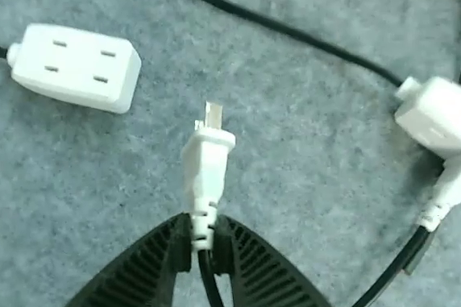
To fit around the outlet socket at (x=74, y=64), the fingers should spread 31 millimeters.
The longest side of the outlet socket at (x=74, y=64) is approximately 57 millimeters.
